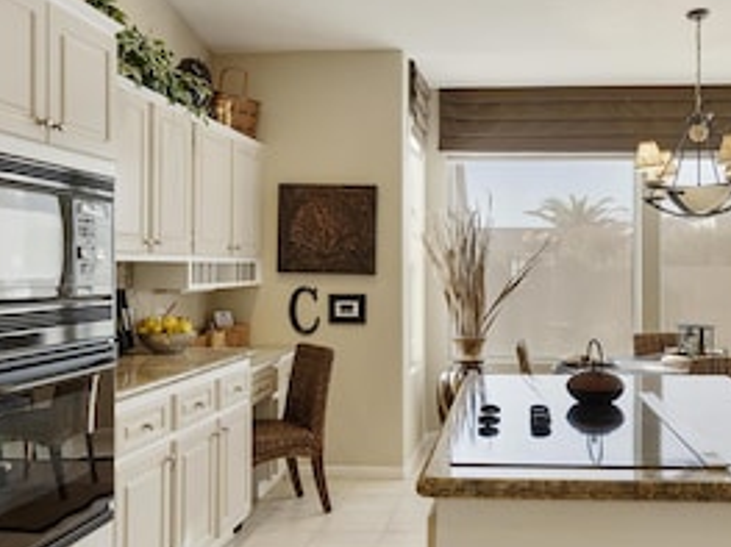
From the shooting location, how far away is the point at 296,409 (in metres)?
4.43

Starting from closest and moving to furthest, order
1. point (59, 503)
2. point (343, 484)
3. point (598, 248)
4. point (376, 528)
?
point (59, 503) < point (376, 528) < point (343, 484) < point (598, 248)

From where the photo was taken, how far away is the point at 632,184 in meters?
6.02

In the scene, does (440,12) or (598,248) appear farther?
(598,248)

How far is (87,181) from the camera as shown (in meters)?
2.66

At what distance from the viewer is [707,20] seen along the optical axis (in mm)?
4356

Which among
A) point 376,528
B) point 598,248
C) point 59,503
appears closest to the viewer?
point 59,503

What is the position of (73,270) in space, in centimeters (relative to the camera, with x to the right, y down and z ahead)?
(-84, 0, 251)

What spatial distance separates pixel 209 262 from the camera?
4.39 meters

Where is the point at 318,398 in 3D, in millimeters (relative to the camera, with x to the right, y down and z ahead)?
(-225, 675, 4302)

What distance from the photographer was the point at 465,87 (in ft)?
20.0

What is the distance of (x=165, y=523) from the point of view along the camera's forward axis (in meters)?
3.12

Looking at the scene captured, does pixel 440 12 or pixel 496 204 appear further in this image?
pixel 496 204

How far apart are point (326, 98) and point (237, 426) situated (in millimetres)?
2335

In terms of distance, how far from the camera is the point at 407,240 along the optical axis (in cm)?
520

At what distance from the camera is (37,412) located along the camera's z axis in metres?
2.27

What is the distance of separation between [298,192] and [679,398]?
3.27m

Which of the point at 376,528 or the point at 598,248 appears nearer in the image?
the point at 376,528

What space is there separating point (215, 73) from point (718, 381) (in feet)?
12.5

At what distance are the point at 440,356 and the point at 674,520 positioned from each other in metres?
4.78

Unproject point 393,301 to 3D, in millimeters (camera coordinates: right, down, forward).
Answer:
(206, 185, 5080)

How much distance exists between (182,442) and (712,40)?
3792mm

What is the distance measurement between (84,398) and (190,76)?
2.09m
